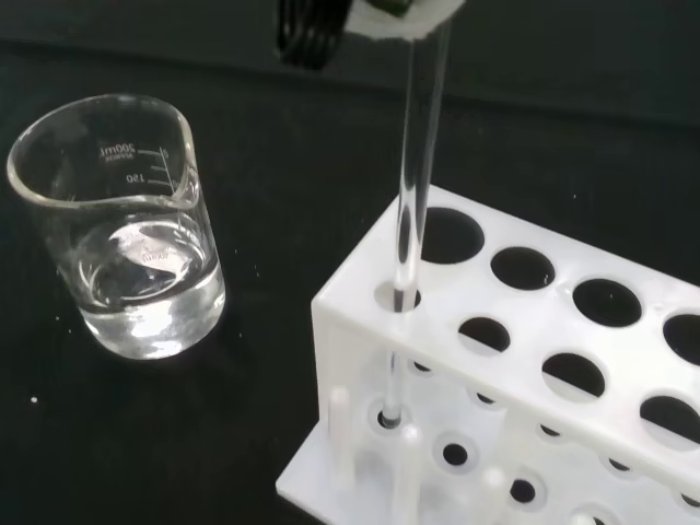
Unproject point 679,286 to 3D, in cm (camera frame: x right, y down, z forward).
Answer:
(10.6, 0.7, 22.0)

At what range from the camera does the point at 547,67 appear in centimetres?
45.7

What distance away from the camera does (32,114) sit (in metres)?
0.423

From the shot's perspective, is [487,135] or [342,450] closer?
[342,450]

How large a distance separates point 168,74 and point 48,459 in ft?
0.895

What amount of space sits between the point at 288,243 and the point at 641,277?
18.4 centimetres

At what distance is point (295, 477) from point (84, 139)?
0.163 m

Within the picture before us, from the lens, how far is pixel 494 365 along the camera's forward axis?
0.200 meters

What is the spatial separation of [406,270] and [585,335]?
0.059 metres

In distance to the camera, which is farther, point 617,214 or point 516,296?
point 617,214

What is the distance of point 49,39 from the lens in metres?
0.481

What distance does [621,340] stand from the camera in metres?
0.205

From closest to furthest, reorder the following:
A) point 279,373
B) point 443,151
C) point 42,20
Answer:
point 279,373, point 443,151, point 42,20

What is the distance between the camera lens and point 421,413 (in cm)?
28.1

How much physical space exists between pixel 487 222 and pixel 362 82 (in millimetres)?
236

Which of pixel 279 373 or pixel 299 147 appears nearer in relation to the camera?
pixel 279 373

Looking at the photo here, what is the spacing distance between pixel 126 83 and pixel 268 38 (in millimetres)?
105

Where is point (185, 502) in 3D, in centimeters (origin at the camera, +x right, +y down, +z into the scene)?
(-6.5, 9.3, 26.2)

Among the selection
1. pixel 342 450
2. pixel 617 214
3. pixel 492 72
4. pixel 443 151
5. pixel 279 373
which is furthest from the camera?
pixel 492 72

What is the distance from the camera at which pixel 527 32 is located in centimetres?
48.6

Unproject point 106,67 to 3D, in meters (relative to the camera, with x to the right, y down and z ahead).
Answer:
(-0.167, -0.134, 0.458)

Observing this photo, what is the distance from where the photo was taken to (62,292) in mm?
330

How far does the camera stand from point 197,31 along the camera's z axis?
48.8cm
